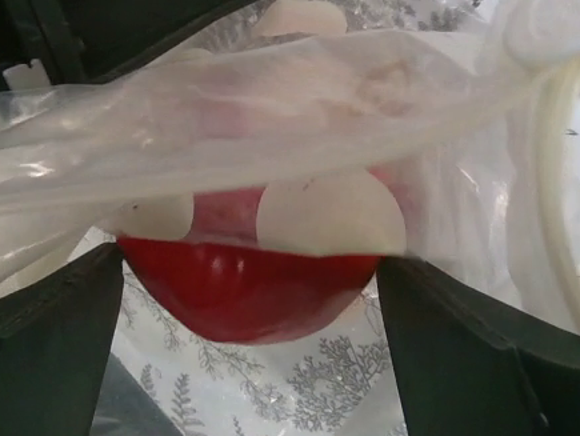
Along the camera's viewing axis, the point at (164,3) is 13.0cm out.
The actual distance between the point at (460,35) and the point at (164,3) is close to 8.5cm.
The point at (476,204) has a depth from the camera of 16.5cm.
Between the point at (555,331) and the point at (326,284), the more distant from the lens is the point at (326,284).
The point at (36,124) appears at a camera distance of 9.1cm.
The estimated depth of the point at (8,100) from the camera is 8.8cm.
